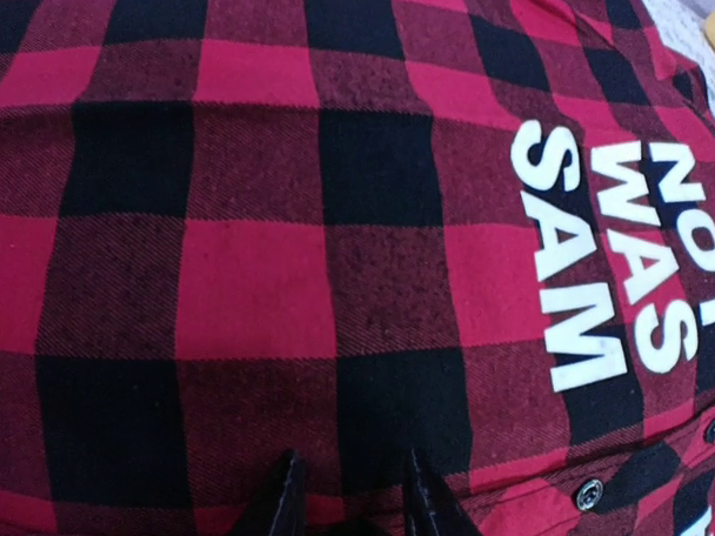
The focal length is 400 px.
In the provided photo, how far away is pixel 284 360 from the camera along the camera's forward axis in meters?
0.099

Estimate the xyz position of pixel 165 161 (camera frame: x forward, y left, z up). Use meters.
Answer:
(0.103, 0.055, 0.030)

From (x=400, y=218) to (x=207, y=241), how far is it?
0.182ft

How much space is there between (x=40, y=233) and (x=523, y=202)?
0.505 ft

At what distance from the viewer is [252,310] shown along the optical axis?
3.93 inches

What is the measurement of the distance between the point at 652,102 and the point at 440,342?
0.188 meters

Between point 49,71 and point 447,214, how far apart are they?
147 millimetres

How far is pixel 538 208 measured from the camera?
0.132 metres

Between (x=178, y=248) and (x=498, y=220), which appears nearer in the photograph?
(x=178, y=248)

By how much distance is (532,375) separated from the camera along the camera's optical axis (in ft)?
0.374

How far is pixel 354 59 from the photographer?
13.2 centimetres

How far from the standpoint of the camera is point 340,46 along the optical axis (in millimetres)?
132

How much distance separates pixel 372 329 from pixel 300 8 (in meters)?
0.124

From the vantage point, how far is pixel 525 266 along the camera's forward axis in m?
0.124

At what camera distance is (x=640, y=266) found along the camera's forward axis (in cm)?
13.5

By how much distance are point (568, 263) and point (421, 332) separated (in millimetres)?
63

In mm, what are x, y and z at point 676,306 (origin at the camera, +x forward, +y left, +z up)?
(135, -137, -17)

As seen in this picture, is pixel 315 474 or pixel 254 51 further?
pixel 254 51

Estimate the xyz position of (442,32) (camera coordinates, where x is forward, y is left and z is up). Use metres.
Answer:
(0.148, -0.037, 0.100)

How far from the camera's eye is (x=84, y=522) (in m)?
0.073
